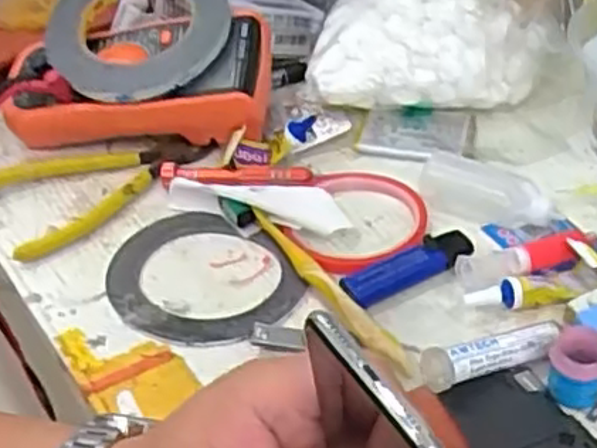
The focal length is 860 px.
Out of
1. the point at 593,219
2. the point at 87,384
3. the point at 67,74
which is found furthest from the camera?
the point at 67,74

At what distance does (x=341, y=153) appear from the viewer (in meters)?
0.627

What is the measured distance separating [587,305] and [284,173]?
22.8 cm

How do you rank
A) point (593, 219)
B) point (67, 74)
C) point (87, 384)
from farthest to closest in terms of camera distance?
point (67, 74) → point (593, 219) → point (87, 384)

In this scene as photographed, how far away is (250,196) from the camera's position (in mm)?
557

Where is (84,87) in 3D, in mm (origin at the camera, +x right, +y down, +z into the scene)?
(-140, -90, 612)

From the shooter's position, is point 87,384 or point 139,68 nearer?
point 87,384

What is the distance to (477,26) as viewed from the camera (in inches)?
24.62

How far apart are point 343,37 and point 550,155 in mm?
170

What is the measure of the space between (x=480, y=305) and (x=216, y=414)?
0.735 feet

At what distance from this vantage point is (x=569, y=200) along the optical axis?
0.550 m

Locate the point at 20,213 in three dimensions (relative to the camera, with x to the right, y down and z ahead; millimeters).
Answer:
(-179, -5, 599)

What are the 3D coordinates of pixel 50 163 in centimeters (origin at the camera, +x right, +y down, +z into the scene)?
(-16.8, -4.0, 63.0)

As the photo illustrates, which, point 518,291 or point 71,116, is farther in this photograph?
point 71,116

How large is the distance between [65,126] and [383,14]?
238 millimetres

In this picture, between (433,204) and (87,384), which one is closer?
(87,384)

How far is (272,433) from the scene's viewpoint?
0.299 metres

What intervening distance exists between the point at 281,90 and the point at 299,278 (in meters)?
0.222

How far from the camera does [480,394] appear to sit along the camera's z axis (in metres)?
0.435

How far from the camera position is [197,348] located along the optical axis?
0.487 m

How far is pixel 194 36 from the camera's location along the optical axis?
2.142 ft

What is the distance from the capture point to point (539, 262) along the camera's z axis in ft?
1.668

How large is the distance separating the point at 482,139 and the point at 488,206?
8.7 cm
